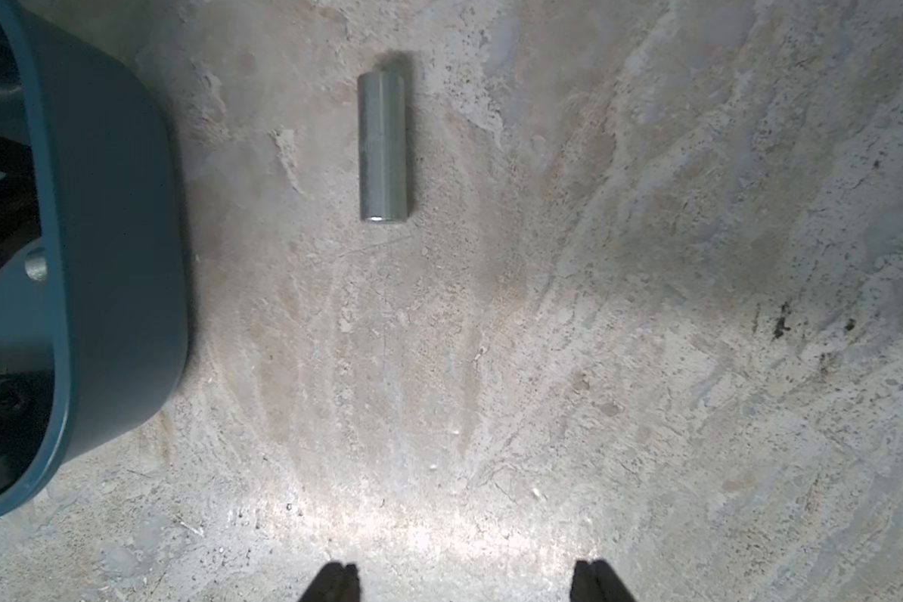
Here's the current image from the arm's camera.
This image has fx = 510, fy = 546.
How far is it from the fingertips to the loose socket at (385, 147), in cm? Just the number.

12.7

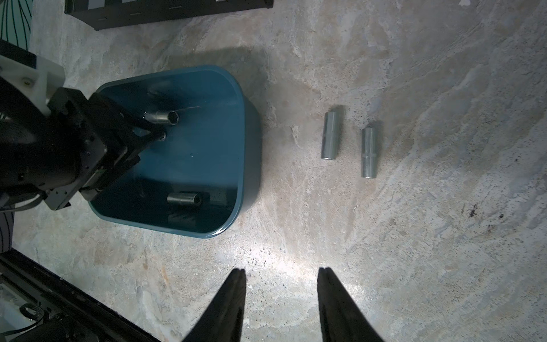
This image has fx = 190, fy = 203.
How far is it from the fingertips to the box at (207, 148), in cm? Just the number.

20.8

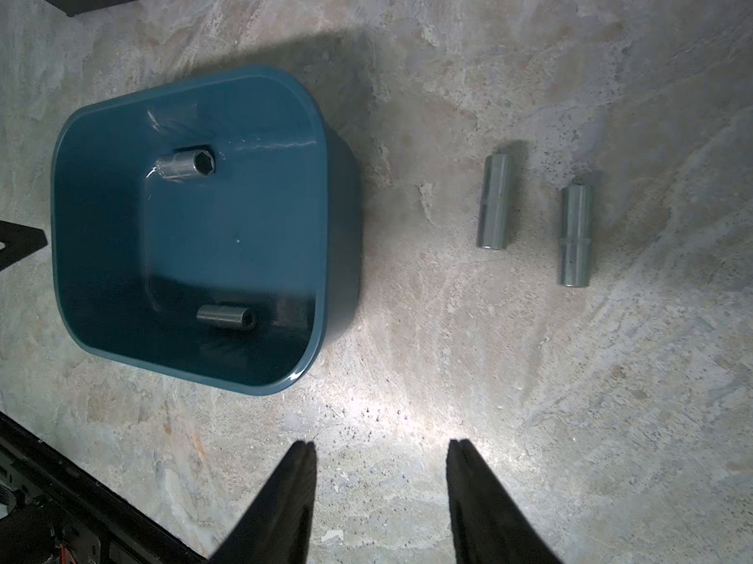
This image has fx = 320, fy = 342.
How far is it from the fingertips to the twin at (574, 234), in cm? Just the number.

13.5

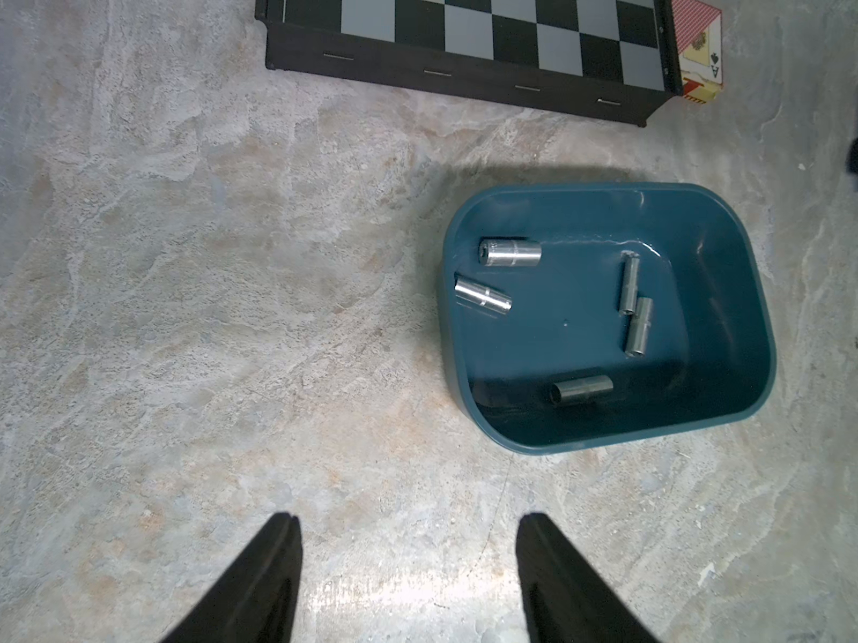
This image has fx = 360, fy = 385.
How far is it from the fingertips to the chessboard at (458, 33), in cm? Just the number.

32.9

